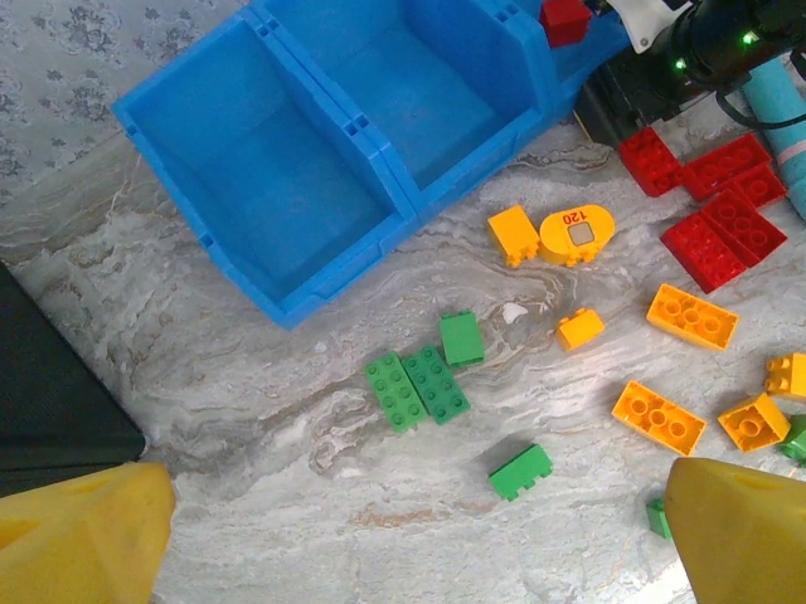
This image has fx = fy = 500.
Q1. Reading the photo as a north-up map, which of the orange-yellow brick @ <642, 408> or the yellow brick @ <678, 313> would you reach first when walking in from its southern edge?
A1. the orange-yellow brick

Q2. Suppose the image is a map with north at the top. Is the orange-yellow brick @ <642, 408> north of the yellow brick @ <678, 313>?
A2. no

